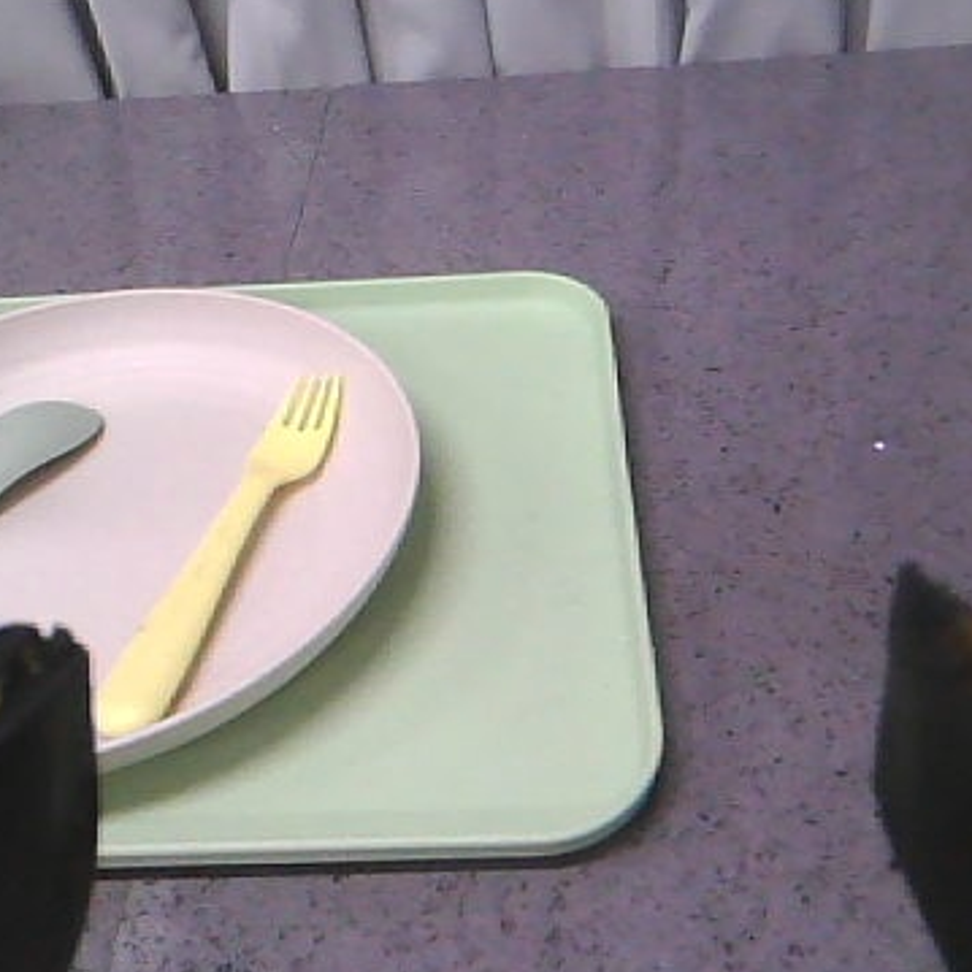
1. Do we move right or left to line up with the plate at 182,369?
Left.
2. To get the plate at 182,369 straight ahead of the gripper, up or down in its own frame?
Down.
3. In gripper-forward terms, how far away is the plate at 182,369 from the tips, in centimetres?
37.9 centimetres.
